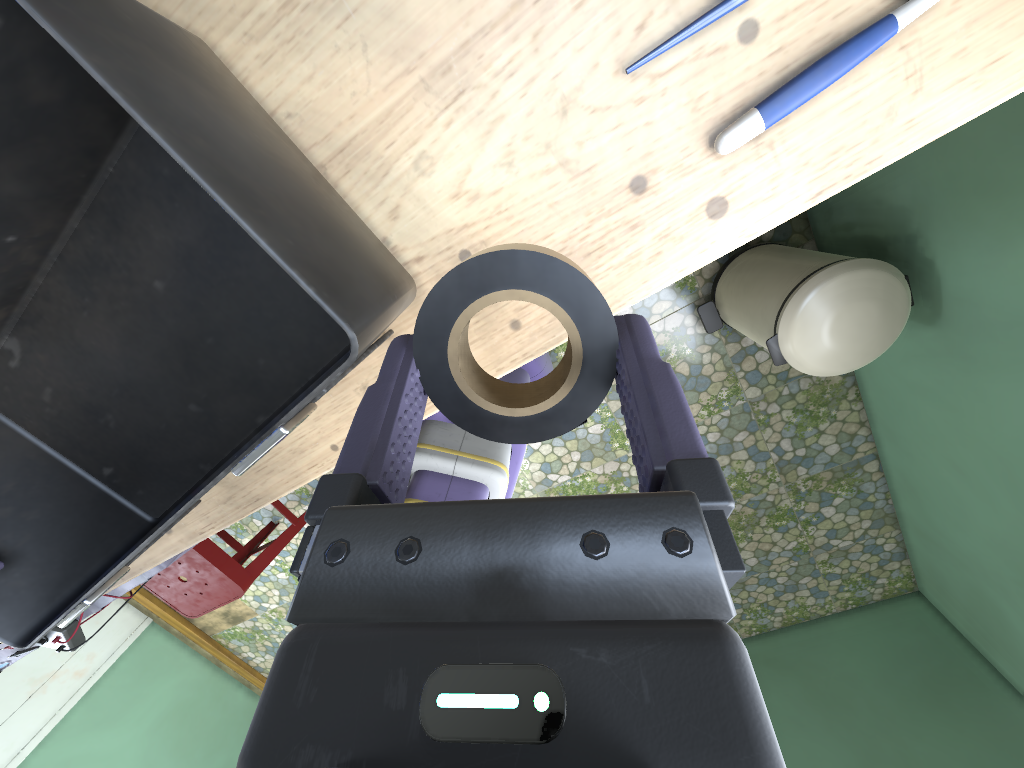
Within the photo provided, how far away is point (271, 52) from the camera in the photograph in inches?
8.96

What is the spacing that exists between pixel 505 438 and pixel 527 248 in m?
0.060

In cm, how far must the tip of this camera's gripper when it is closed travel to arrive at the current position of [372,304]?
10.2

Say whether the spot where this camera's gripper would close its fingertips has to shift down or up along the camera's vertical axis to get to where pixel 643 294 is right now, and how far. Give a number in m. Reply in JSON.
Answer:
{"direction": "up", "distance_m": 0.050}

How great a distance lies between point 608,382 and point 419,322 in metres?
0.060

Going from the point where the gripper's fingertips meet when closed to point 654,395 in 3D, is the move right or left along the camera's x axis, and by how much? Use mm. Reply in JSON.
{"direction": "right", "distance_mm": 33}

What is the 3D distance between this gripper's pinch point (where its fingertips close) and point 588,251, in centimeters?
16.2

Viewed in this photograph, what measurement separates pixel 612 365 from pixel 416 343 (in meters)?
0.059

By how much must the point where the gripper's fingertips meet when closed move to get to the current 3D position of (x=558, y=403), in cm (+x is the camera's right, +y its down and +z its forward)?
(1.3, 2.0, -0.7)

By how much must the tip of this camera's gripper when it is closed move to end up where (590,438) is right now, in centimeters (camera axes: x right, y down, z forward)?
(27.7, 20.7, 124.2)

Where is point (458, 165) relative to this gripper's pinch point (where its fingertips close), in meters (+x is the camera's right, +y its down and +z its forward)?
(-0.036, -0.126, 0.117)

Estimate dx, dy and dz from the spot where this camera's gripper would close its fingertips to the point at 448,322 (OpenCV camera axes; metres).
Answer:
(-0.020, -0.004, -0.016)

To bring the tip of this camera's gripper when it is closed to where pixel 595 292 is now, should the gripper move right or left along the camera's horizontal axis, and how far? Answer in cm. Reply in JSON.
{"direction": "right", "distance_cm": 2.1}

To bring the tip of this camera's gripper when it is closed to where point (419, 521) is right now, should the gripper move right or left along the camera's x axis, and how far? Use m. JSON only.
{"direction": "left", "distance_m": 0.018}

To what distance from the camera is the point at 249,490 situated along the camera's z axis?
1.226ft

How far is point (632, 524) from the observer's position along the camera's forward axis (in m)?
0.064

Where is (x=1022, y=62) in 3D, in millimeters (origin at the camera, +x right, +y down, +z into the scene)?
(276, -174, 209)

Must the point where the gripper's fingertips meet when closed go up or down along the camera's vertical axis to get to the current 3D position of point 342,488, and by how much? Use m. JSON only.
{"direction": "down", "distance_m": 0.037}

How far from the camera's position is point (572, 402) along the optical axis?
0.399 ft

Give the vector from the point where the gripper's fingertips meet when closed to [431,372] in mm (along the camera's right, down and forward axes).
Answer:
(-27, 10, -9)
